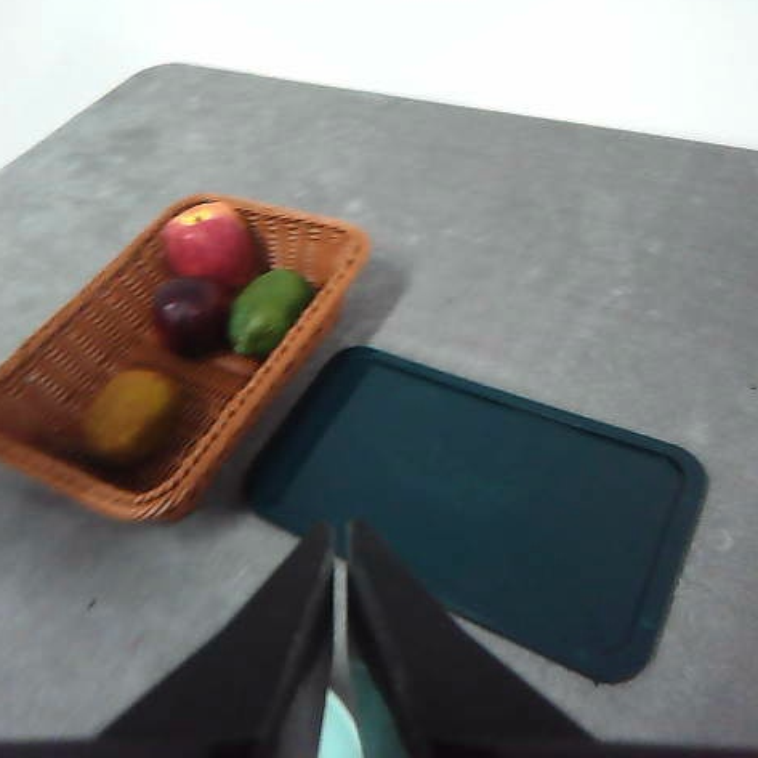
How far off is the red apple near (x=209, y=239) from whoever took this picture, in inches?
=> 22.1 in
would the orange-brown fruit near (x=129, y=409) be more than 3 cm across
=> yes
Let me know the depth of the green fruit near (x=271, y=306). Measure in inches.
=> 20.7 in
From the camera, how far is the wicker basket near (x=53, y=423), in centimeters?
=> 54.1 cm
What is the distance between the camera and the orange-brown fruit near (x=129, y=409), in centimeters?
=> 48.2 cm
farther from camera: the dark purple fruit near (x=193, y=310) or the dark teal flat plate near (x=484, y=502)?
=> the dark purple fruit
